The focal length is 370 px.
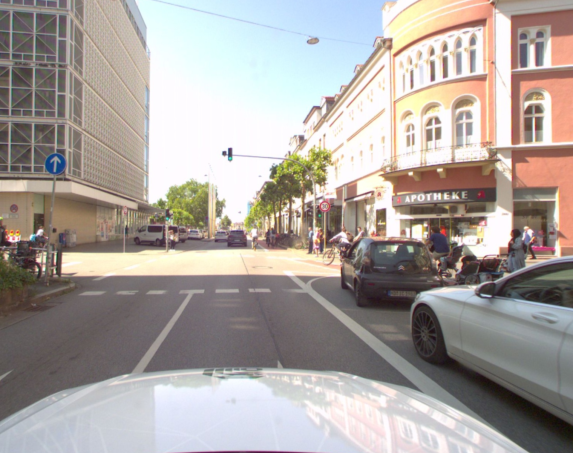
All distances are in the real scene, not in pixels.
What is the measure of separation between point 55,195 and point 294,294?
2437 centimetres

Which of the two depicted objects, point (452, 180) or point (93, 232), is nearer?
point (452, 180)

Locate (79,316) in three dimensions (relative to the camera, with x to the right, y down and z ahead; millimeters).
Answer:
(-3802, 1637, 6189)

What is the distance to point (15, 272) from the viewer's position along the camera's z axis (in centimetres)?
674

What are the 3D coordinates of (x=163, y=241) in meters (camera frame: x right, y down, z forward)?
(-10.79, 1.26, 30.60)

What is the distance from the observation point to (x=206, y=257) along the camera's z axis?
20021mm

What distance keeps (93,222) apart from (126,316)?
3079cm

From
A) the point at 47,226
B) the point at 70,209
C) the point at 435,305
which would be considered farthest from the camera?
the point at 70,209

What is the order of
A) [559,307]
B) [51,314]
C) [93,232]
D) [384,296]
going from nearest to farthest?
[559,307] < [51,314] < [384,296] < [93,232]

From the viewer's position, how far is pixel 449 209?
22.6 meters

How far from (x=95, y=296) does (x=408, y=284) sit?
692 cm

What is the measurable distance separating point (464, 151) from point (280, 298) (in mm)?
17841

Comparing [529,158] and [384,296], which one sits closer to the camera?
[384,296]

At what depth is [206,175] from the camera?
51.0 meters

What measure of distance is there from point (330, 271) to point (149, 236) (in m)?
22.5

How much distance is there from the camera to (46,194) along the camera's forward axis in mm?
24602

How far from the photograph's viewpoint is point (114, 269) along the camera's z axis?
13.4 m

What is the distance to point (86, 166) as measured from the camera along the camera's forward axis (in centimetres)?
2887

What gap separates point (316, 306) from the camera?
755 cm

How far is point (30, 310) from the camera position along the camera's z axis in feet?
22.0

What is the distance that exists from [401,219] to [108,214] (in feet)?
94.9

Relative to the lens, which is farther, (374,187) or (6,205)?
(374,187)

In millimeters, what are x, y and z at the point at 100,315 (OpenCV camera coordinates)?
(-3502, 1651, 6407)
